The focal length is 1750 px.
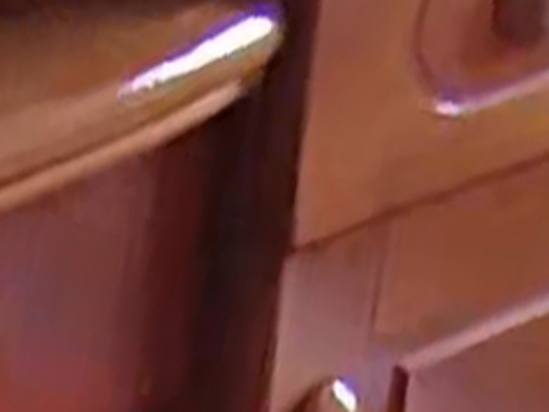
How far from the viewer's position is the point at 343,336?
0.686m

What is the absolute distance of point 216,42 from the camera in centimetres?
55.1

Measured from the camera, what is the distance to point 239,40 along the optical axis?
1.825ft

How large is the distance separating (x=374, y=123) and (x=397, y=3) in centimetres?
4.7

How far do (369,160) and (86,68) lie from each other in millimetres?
133

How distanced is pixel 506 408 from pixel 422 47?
0.372 metres

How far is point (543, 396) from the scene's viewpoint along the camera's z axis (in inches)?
37.35

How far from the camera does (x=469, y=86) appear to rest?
645 millimetres

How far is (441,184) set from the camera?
0.665 metres

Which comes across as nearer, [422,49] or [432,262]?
[422,49]

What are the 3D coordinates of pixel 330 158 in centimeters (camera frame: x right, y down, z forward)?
(1.9, -1.7, 62.4)

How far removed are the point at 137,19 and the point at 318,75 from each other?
78mm

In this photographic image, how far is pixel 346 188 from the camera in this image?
635mm

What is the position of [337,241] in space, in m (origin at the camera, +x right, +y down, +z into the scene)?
(0.023, 0.013, 0.640)

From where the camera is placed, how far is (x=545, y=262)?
740 millimetres

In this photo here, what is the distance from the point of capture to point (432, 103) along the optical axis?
638 millimetres

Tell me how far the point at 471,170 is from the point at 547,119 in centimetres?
3.9

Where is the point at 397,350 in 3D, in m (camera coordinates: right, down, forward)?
(0.049, 0.058, 0.708)

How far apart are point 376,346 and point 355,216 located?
7.7cm

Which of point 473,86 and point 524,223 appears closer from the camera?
point 473,86
